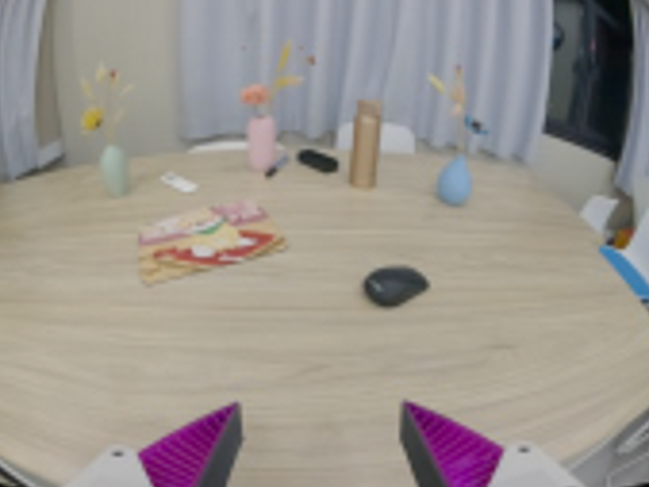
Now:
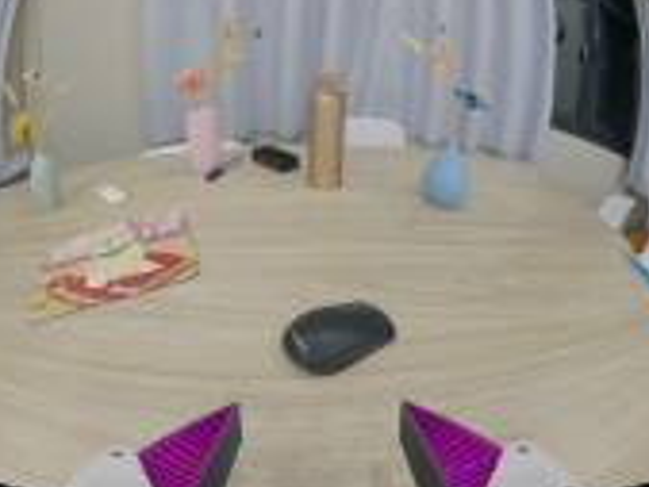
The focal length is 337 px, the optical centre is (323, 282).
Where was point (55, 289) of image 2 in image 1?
[164, 258]
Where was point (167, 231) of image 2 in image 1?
[250, 217]
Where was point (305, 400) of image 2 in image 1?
[381, 321]
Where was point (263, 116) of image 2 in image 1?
[290, 119]
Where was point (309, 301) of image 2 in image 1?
[371, 264]
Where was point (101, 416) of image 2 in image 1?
[243, 339]
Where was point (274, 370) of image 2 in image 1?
[359, 305]
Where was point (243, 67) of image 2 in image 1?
[276, 74]
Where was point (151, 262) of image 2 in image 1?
[247, 239]
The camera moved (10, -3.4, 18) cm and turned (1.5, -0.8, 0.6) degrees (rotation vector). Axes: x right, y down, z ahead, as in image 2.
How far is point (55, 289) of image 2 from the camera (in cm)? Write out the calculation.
In image 1: (164, 258)
Lens distortion: too large to triangulate
Depth by eye ≈ 34.5 cm
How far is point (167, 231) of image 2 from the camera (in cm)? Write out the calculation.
In image 1: (250, 217)
Lens distortion: too large to triangulate
Depth by eye ≈ 46.4 cm
